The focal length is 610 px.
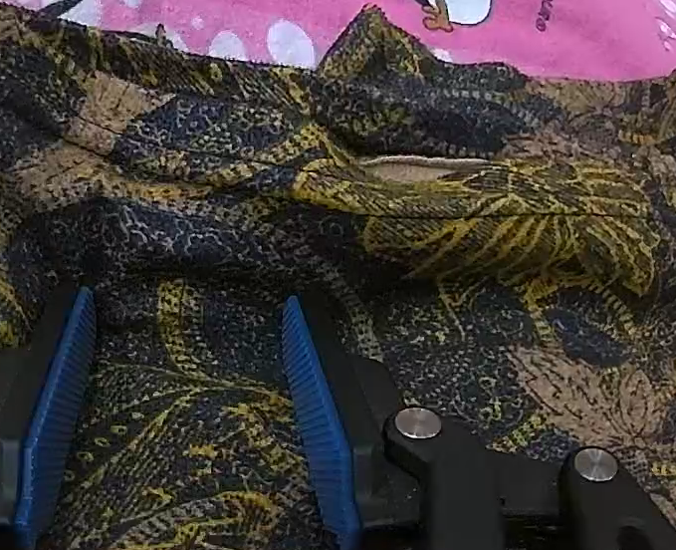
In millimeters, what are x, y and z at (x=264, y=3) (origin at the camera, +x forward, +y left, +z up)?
(139, 17, 66)

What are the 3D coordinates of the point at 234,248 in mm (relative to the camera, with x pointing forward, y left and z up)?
(107, 18, 5)

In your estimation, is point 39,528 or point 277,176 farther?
point 277,176

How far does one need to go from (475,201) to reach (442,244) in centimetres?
1.2

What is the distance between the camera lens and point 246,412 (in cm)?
10.2

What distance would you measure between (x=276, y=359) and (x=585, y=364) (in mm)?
74

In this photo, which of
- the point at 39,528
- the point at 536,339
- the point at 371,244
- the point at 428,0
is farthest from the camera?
the point at 428,0

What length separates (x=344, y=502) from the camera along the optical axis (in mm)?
77

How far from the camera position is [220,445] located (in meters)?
0.097

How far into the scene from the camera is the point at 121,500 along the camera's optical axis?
8.6 cm

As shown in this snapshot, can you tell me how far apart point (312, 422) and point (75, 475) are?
3.8cm

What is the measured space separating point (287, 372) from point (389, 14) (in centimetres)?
10.2

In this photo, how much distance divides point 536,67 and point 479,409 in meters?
0.105

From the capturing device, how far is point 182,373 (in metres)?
0.103

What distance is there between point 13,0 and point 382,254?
0.314ft

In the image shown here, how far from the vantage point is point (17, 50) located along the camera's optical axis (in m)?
0.096

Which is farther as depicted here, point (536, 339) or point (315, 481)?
point (536, 339)

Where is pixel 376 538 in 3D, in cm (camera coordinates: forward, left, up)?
(7.4, -0.7, -3.4)

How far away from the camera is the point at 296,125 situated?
11.7 centimetres

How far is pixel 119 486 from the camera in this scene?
0.285 ft

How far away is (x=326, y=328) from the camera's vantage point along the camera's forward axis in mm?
106

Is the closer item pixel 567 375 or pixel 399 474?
pixel 399 474

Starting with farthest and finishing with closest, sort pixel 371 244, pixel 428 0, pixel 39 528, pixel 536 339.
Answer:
pixel 428 0
pixel 536 339
pixel 371 244
pixel 39 528
